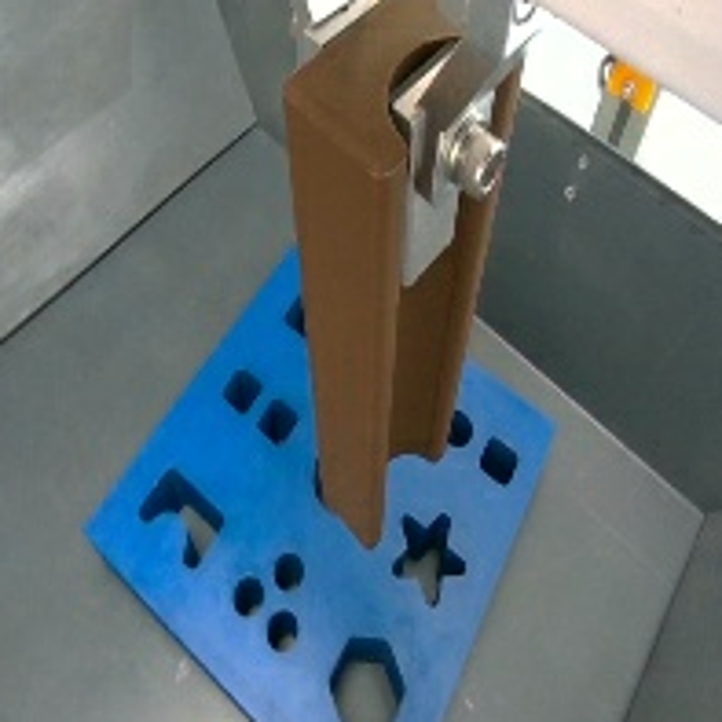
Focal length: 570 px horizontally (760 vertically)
### Tell me the distance from the viewpoint to the surface at (45, 34).
[A] 89 cm
[B] 166 cm
[C] 308 cm
[D] 48 cm
D

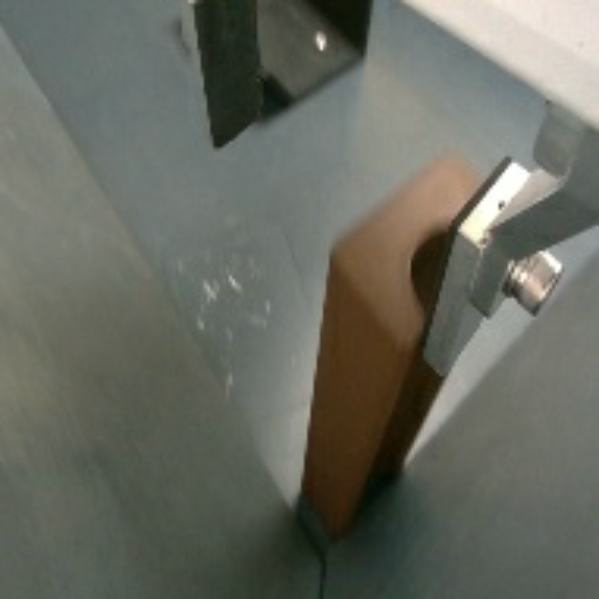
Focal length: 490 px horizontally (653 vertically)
### Tell me the distance from the viewpoint to the surface at (588, 512).
[A] 10 cm
[B] 18 cm
B

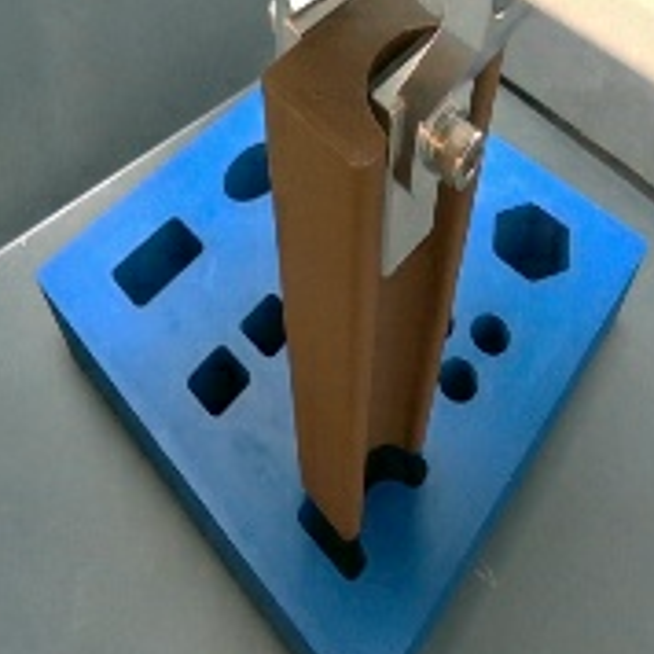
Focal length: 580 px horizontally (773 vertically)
### Tell me the distance from the viewpoint to the surface at (549, 619).
[A] 14 cm
[B] 26 cm
B

